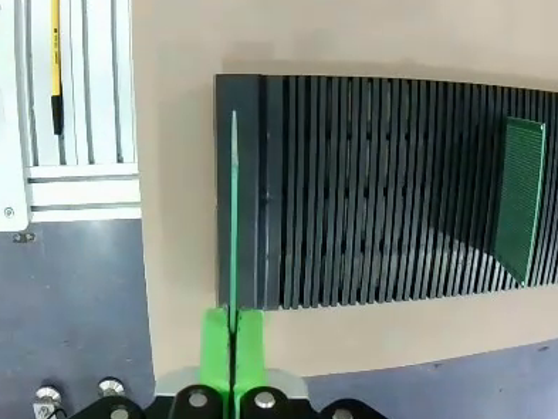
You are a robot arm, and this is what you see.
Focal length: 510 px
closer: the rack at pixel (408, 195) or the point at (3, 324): the rack at pixel (408, 195)
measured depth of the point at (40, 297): 1.276 m
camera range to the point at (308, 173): 0.373 m
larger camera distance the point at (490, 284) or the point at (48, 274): the point at (48, 274)
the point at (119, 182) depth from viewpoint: 0.501 m
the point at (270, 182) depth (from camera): 0.365 m
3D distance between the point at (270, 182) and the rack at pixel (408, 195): 0.111 m
